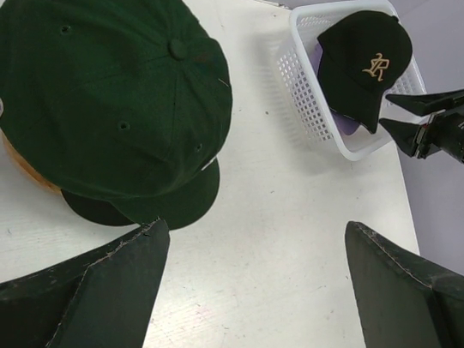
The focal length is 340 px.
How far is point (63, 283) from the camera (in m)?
0.077
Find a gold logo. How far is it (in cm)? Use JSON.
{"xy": [380, 63], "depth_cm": 60.3}
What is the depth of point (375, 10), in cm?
67.3
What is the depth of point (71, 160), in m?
0.231
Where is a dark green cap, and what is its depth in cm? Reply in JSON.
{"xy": [117, 95], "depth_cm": 21.6}
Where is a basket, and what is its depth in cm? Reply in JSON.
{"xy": [310, 21], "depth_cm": 59.4}
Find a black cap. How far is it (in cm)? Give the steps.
Position in the image: (366, 48)
Edge pixels: (334, 110), (383, 12)
Size in pixels = sqrt((383 - 334)^2 + (110 - 12)^2) = 110 px
Real size: about 20.4 cm
Distance from the camera = focal length * real size / size in pixels = 340 * 20.4 / 110 = 63.1 cm
